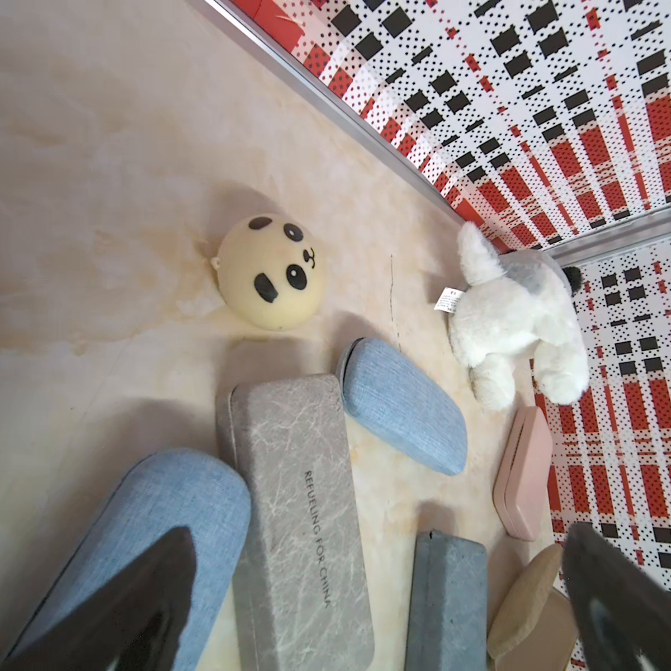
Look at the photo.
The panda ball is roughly 6.6 cm across.
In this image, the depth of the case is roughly 36.0 cm.
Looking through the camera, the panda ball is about 21.0 cm away.
